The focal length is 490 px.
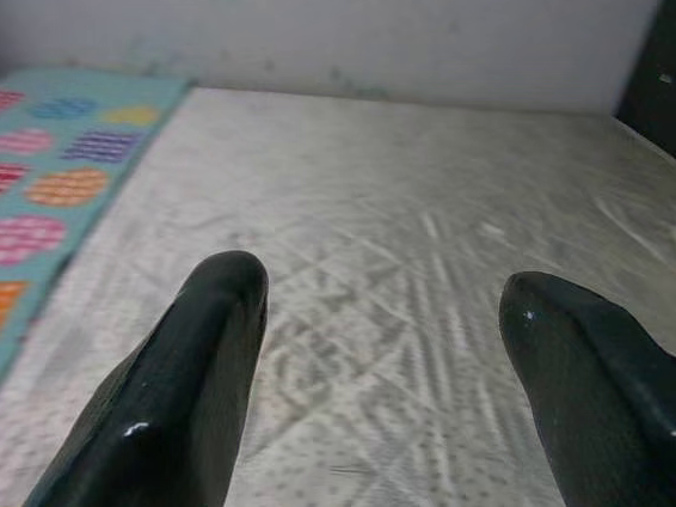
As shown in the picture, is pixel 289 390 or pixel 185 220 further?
pixel 185 220

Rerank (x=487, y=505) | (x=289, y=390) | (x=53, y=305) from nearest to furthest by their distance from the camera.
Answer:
(x=487, y=505) < (x=289, y=390) < (x=53, y=305)

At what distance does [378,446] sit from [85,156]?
2.614 feet

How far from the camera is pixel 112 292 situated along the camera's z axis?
65.7 cm

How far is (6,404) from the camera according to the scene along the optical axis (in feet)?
1.678

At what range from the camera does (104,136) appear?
3.354ft

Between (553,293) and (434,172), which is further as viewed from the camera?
(434,172)

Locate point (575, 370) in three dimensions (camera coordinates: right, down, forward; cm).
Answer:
(3.7, 1.8, 7.4)

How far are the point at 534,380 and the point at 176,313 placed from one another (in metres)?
0.065

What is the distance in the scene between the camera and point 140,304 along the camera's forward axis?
0.641 meters

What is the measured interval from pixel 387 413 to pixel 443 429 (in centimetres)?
6.2

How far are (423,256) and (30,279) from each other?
558 mm

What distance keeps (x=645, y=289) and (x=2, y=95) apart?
138.5cm

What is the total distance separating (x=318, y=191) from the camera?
912 millimetres

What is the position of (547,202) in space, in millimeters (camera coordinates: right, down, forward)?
(418, -101, 954)

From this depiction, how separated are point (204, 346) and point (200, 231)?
0.745 m

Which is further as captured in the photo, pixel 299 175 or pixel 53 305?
pixel 299 175

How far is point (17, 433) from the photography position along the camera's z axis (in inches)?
19.20

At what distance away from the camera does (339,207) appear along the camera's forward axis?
87.3 cm

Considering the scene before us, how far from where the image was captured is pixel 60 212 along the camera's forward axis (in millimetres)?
793

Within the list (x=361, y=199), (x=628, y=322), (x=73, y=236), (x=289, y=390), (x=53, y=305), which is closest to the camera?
(x=628, y=322)

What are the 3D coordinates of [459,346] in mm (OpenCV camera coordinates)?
(155, 119, 616)

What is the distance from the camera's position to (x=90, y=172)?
902 mm
